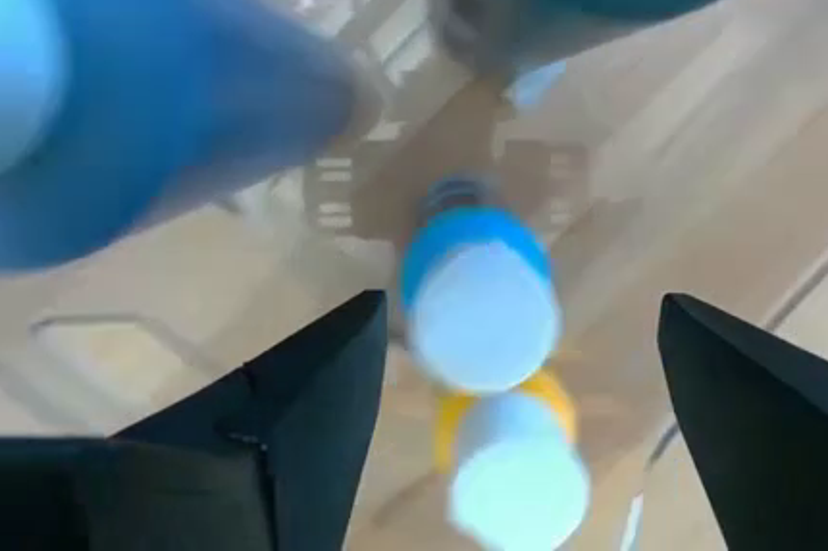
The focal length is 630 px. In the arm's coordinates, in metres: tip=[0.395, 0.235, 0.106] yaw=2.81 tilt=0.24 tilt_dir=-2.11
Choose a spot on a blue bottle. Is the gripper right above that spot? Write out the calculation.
Blue bottle: pixel (478, 305)
Going straight down, the gripper lands at: (518, 312)
Offset right in the image ≈ -0.008 m
Offset up in the image ≈ 0.001 m
Image right, in the arm's axes = (cos(yaw), sin(yaw)) = (cos(2.81), sin(2.81)) = (-0.946, 0.326)
Image up, in the arm's axes = (-sin(yaw), cos(yaw)) = (-0.326, -0.946)
Move = offset right × image right + offset up × image up = -0.008 × (-0.946, 0.326) + 0.001 × (-0.326, -0.946) = (0.007, -0.004) m
New position = tip + move = (0.395, 0.235) + (0.007, -0.004) = (0.402, 0.231) m
Length of the move = √(0.007² + (-0.004)²) = 0.008 m
Lined up (within 0.02 m)? 0.008 < 0.02, so yes
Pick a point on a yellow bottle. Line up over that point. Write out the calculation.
Yellow bottle: pixel (515, 465)
Going straight down, the gripper lands at: (518, 312)
Offset right in the image ≈ -0.001 m
Offset up in the image ≈ -0.031 m
Image right, in the arm's axes = (cos(yaw), sin(yaw)) = (cos(2.81), sin(2.81)) = (-0.946, 0.326)
Image up, in the arm's axes = (-sin(yaw), cos(yaw)) = (-0.326, -0.946)
Move = offset right × image right + offset up × image up = -0.001 × (-0.946, 0.326) + (-0.031) × (-0.326, -0.946) = (0.011, 0.029) m
New position = tip + move = (0.395, 0.235) + (0.011, 0.029) = (0.406, 0.264) m
Length of the move = √(0.011² + 0.029²) = 0.031 m
Lined up already (within 0.02 m)? 0.031 ≥ 0.02, so no
